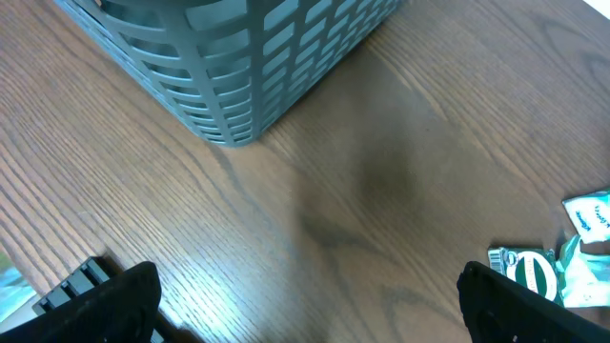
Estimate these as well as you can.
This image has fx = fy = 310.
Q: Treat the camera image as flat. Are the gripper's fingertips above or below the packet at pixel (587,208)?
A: In the camera image, the gripper's fingertips are below the packet at pixel (587,208).
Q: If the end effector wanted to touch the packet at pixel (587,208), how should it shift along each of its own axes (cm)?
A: Measured from the fingertips in the tool frame, the packet at pixel (587,208) lies 32.7 centimeters to the right, 12.2 centimeters down and 23.2 centimeters forward.
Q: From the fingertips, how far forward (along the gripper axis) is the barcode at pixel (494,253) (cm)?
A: 19.4 centimeters.
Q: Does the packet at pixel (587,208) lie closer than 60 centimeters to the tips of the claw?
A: yes
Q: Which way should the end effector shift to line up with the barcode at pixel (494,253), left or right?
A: Pretty sure it's right.
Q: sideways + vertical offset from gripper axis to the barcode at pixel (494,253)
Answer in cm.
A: Go 20.6 centimeters to the right and 15.7 centimeters down.
